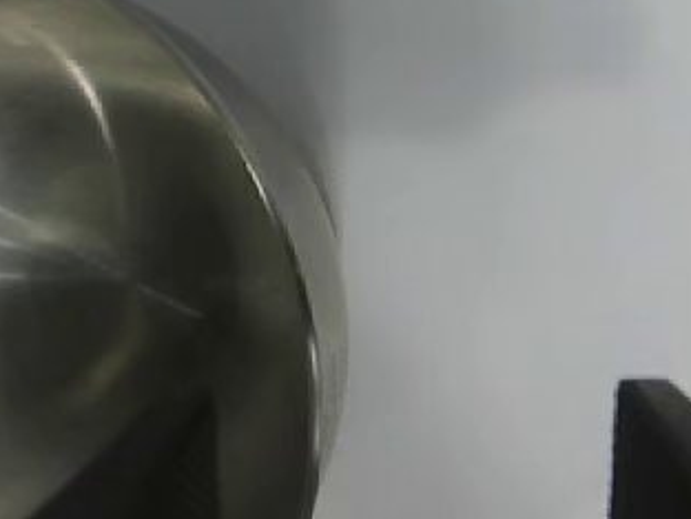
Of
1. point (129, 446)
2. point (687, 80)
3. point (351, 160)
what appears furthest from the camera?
point (351, 160)

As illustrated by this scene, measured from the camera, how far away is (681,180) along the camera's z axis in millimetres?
303

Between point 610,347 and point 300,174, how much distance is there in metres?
0.098

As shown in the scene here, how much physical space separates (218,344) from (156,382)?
0.024m

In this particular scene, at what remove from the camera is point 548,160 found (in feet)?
1.028

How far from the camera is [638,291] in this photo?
0.310 m

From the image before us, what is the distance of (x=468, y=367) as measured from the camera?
32.8 cm

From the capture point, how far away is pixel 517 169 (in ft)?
1.038

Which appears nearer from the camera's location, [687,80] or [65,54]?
[687,80]

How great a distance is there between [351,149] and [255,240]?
39mm

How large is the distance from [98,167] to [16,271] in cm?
4.2

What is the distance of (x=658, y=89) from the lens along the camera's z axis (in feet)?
0.989

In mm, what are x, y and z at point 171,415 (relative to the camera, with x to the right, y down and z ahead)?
(-16, 15, 111)

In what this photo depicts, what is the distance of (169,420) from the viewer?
109 mm

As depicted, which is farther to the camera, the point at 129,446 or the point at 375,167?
the point at 375,167

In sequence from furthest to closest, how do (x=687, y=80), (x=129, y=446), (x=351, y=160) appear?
(x=351, y=160) → (x=687, y=80) → (x=129, y=446)

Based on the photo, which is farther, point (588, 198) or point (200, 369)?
point (200, 369)

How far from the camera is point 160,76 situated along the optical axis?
0.335 m

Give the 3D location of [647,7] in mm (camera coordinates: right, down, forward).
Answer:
(81, -68, 300)

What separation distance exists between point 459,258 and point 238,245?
0.067m

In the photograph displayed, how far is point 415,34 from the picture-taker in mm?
321

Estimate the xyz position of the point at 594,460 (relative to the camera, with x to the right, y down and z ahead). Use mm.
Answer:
(69, 56, 320)

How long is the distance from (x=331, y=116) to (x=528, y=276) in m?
0.074
